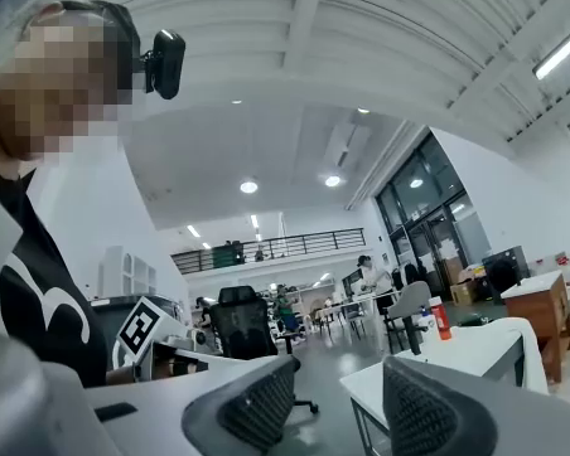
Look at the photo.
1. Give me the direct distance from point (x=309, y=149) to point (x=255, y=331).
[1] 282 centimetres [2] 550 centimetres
[2] 550 centimetres
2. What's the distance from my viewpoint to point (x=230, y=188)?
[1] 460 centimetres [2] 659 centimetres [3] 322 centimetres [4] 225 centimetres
[2] 659 centimetres
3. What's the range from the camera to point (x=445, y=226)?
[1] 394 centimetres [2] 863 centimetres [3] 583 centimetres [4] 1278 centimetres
[1] 394 centimetres
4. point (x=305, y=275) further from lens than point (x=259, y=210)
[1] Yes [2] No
[2] No
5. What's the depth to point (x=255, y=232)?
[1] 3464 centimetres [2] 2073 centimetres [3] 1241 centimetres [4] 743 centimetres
[4] 743 centimetres
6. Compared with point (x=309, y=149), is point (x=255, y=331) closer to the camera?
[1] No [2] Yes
[2] Yes
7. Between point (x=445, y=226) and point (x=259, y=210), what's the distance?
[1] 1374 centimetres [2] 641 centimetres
[2] 641 centimetres
